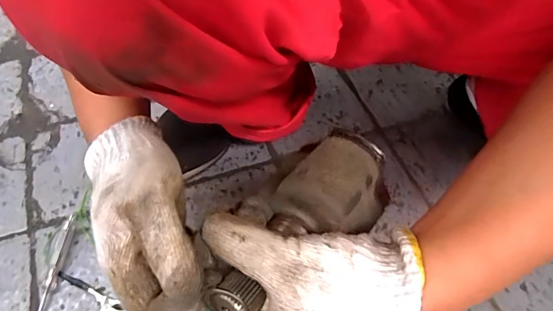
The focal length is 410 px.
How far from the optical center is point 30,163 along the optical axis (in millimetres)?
505

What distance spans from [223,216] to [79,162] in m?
0.343

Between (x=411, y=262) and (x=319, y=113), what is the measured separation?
15.02 inches

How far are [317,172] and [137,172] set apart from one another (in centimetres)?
11.6

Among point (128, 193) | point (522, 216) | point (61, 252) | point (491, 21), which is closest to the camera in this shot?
point (522, 216)

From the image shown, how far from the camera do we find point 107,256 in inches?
9.50

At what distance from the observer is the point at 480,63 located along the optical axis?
37.5 cm

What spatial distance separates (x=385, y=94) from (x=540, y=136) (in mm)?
395

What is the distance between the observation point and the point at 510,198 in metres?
0.211

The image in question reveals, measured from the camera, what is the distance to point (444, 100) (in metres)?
0.608

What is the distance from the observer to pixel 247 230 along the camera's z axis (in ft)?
0.778

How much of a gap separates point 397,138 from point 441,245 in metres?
0.363

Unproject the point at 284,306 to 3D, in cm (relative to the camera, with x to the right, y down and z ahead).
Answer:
(0.4, 8.2, 22.0)

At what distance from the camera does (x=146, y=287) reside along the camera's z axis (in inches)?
9.30

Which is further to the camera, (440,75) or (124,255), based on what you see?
(440,75)

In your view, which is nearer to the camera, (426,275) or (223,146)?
(426,275)

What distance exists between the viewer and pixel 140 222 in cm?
23.4

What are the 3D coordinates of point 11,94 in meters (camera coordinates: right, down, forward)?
(-0.384, -0.088, 0.564)

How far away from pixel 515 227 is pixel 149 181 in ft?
0.647

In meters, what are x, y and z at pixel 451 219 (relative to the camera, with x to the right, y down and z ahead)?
(0.094, 0.035, 0.229)

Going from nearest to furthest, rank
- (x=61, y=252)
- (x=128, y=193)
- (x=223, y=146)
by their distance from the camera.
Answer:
(x=128, y=193), (x=61, y=252), (x=223, y=146)

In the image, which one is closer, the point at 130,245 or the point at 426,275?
the point at 426,275

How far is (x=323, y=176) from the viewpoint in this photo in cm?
27.2
